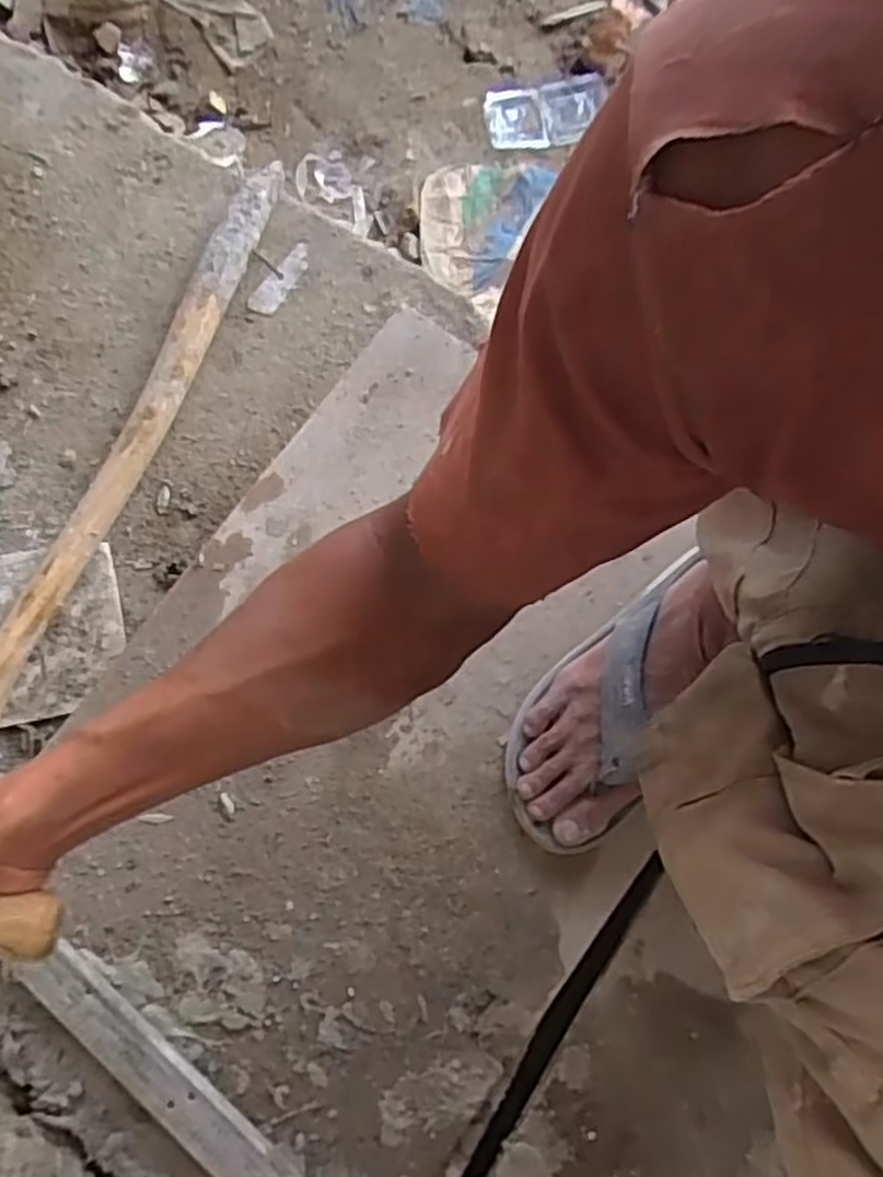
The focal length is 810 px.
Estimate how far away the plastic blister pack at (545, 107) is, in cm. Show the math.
Edge pixels: (483, 116), (606, 94)
Physical size ≈ 16.6 cm
Size in pixels = √((606 − 483)² + (116 − 94)²) = 125 px
Distance from the camera = focal length × physical size ÷ size in pixels = 810 × 16.6 ÷ 125 = 107.6 cm
